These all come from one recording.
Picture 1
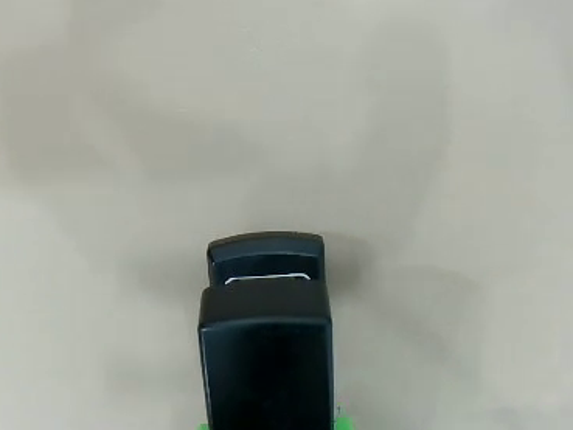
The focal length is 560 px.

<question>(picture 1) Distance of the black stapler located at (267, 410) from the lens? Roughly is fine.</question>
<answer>About 11 cm.</answer>
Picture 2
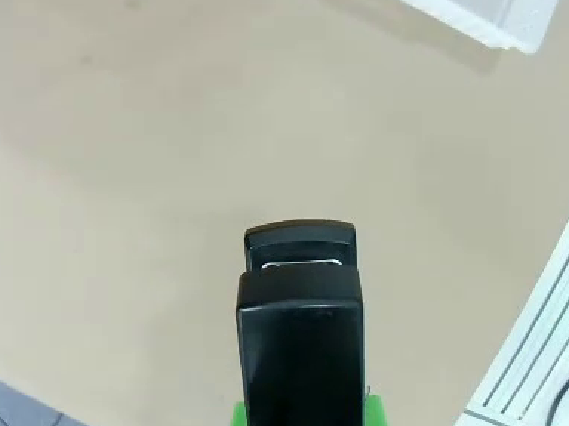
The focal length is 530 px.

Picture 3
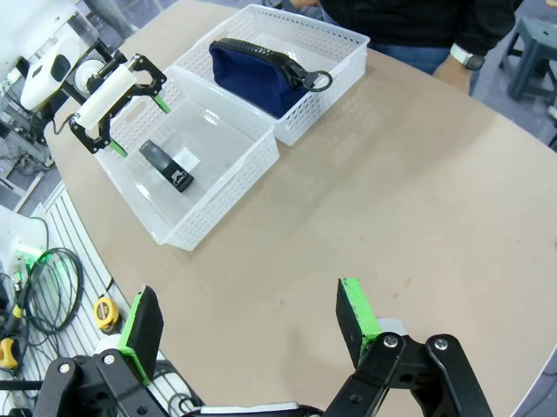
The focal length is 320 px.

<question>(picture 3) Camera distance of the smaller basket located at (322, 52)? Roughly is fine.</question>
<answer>About 51 cm.</answer>
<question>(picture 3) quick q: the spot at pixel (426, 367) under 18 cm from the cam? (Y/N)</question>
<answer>Y.</answer>
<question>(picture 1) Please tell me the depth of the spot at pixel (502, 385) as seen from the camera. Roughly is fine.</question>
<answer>About 19 cm.</answer>
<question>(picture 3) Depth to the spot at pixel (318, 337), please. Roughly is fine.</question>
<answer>About 36 cm.</answer>
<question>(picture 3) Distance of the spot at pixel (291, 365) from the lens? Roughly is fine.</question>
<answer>About 36 cm.</answer>
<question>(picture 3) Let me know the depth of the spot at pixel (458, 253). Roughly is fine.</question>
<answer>About 34 cm.</answer>
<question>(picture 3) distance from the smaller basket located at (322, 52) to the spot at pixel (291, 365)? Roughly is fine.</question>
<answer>About 50 cm.</answer>
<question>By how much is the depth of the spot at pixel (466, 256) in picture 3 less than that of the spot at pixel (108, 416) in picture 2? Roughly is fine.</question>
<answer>13 cm.</answer>
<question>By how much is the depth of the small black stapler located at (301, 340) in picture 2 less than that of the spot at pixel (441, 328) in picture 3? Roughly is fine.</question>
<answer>21 cm.</answer>
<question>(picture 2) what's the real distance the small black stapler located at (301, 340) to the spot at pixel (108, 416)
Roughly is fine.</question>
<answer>About 43 cm.</answer>
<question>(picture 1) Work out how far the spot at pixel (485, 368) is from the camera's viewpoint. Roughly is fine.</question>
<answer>About 18 cm.</answer>
